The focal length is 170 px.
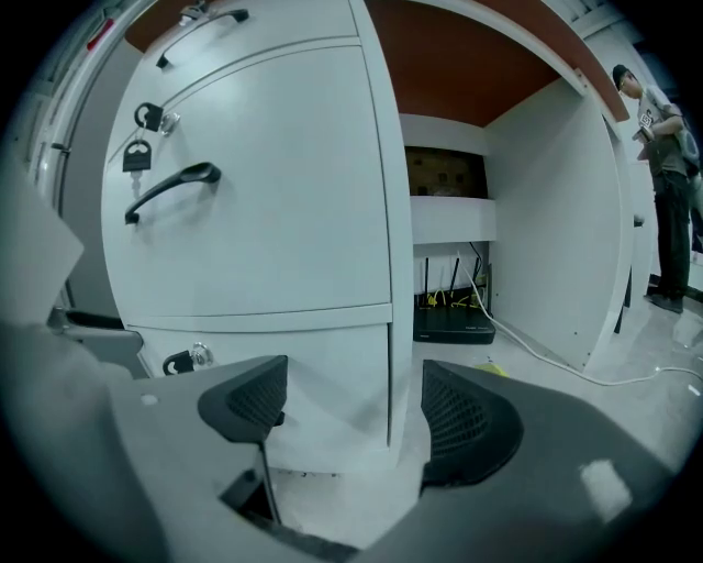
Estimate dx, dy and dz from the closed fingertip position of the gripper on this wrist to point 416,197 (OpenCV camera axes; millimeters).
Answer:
(194, -292, 346)

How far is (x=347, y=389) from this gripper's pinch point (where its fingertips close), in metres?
0.029

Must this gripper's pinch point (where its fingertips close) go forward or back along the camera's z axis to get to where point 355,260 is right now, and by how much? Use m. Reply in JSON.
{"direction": "back", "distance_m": 0.021}

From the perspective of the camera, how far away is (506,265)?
447mm

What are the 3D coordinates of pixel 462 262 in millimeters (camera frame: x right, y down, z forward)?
(411, -57, 561)

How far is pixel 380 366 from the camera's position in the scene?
0.104 metres

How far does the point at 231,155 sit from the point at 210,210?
3.4 centimetres

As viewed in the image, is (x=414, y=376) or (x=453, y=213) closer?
(x=414, y=376)

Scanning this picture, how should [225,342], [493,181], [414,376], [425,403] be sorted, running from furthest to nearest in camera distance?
1. [493,181]
2. [414,376]
3. [225,342]
4. [425,403]

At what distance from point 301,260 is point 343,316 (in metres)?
0.039

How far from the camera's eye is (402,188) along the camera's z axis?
7.8cm

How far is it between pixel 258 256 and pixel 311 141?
0.222ft

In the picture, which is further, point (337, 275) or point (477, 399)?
point (337, 275)

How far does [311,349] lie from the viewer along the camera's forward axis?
98 millimetres

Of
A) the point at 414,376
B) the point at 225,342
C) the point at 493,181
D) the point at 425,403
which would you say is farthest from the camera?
the point at 493,181

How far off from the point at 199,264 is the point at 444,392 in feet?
0.505

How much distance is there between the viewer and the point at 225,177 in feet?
0.236

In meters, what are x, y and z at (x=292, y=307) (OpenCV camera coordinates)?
(-0.035, 0.017, 0.091)

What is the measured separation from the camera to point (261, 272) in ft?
0.281

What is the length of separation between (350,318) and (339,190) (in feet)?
0.226

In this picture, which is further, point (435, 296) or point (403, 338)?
point (435, 296)

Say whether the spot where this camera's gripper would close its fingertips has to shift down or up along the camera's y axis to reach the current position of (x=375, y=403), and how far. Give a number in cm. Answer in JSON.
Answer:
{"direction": "down", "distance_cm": 4.5}

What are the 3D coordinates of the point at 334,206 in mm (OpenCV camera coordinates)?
(-10, -36, 79)

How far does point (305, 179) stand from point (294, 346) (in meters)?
0.097

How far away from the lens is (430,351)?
1.366 feet

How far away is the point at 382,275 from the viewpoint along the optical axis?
0.088 metres

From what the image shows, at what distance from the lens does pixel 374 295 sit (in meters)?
0.091
